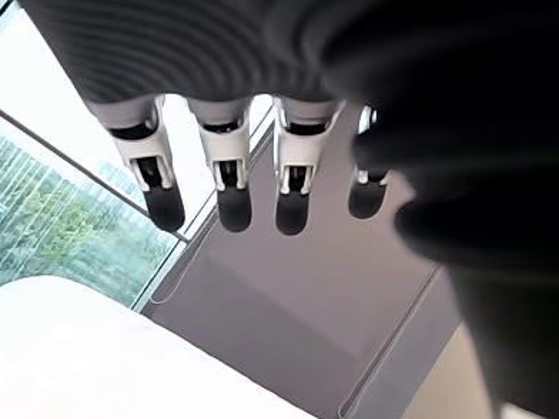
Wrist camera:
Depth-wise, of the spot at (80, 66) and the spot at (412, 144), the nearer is the spot at (412, 144).
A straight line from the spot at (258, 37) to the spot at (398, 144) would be 3 centimeters long.
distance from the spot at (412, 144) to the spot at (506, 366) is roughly 4 centimeters
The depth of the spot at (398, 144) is 7 centimeters.
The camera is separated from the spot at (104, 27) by 8 centimeters.
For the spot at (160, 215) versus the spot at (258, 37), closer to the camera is the spot at (258, 37).
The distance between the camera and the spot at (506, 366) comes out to 7 centimeters.
